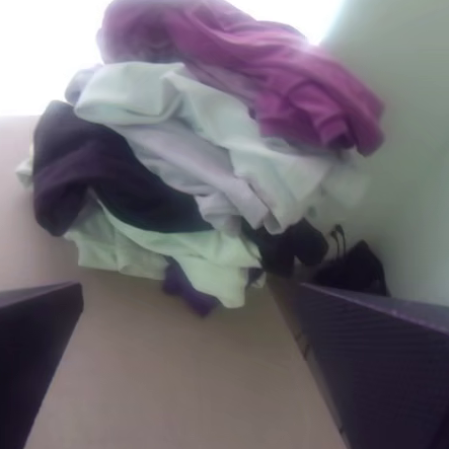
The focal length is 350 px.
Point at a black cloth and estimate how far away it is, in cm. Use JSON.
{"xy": [85, 160], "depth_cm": 29.5}
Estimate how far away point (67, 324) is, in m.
0.094
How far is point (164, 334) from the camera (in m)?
0.308
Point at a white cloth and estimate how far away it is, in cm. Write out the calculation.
Position in the image: (136, 93)
Edges: (185, 191), (239, 100)
Size in pixels = sqrt((239 - 185)**2 + (191 - 100)**2) = 106 px
Real size ~ 8.8 cm
Distance = focal length * real size / size in pixels = 350 * 8.8 / 106 = 29.1 cm
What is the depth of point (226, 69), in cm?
28.2
